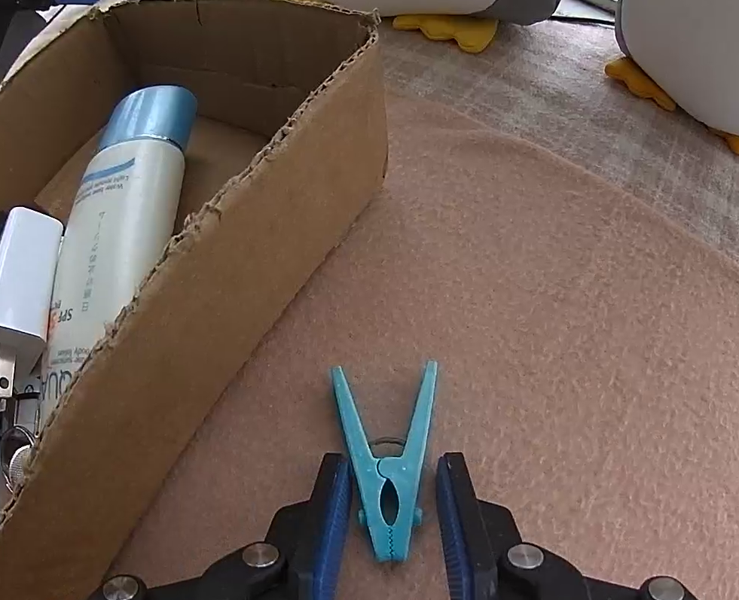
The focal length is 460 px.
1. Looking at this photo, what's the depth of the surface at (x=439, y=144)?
Somewhere near 18.0 centimeters.
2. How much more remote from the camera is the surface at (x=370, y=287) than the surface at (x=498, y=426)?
The surface at (x=370, y=287) sits 2.4 centimeters further back.
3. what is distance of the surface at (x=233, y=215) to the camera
It's 9.2 centimeters away.
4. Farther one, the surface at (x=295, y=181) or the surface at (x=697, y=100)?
The surface at (x=697, y=100) lies farther out.
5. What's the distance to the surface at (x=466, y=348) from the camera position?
The depth is 14.0 centimeters.
